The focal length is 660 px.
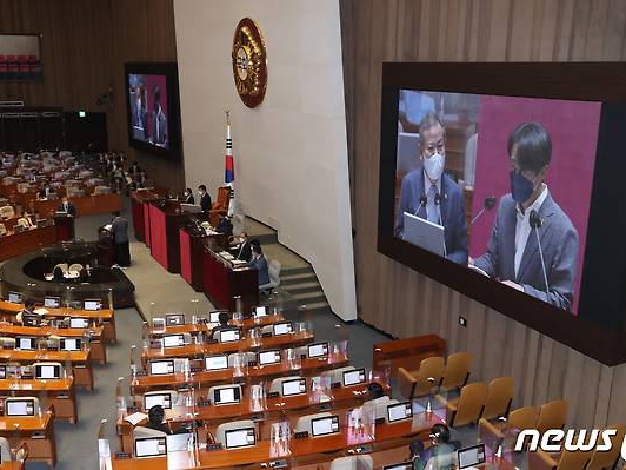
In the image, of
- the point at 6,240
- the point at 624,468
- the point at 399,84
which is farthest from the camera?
the point at 6,240

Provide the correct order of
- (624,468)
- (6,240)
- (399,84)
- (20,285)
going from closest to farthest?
(624,468), (399,84), (20,285), (6,240)

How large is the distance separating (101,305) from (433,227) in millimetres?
7174

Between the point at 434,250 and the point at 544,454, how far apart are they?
12.7 feet

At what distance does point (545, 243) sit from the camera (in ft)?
28.4

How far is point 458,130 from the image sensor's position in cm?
1012

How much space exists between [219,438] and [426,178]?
5.49 m

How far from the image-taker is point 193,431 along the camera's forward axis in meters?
7.81

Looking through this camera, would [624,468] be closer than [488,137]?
Yes

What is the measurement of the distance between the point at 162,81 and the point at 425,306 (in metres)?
14.6

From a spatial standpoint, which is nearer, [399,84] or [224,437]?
[224,437]

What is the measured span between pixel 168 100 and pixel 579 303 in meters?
17.0

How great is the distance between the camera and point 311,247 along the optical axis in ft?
48.3

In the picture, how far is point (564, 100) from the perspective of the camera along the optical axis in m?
8.15

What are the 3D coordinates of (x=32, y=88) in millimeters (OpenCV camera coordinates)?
(-13404, -6971, 31008)

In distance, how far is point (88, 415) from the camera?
32.4 ft

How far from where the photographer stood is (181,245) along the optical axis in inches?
619

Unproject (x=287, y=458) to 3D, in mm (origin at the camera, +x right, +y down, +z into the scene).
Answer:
(-291, 2562, 7541)

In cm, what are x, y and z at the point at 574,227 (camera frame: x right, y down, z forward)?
(320, -9, 819)

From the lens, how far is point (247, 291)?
13.1m

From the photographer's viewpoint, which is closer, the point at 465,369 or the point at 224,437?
the point at 224,437

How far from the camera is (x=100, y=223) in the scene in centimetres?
2161

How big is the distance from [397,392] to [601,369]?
129 inches
